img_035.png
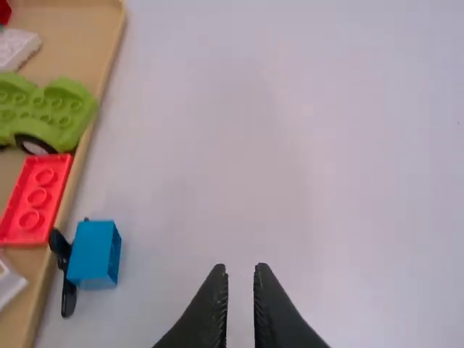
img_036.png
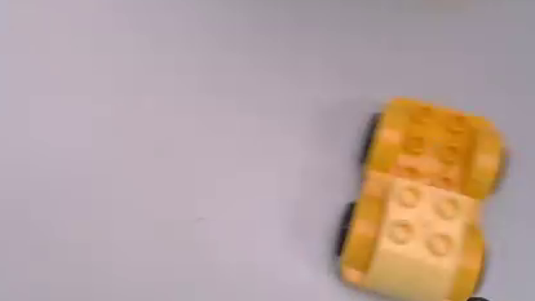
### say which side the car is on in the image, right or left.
right

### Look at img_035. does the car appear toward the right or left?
left

